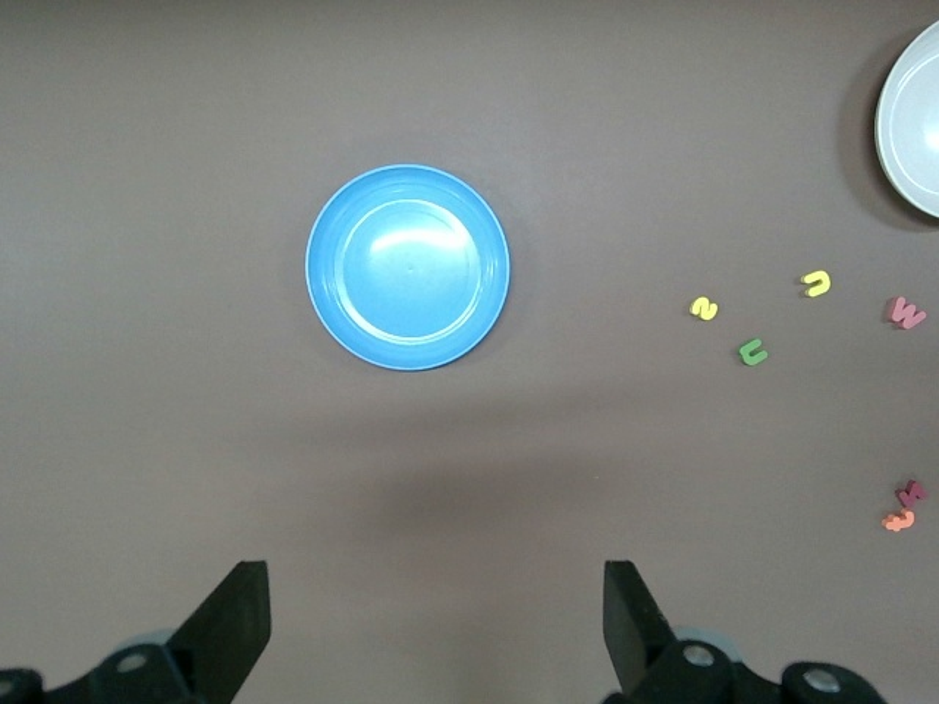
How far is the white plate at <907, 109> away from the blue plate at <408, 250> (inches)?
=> 20.0 inches
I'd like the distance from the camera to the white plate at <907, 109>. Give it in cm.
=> 55.2 centimetres
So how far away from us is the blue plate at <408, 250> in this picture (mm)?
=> 566 millimetres
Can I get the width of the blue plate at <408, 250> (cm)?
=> 19.8 centimetres
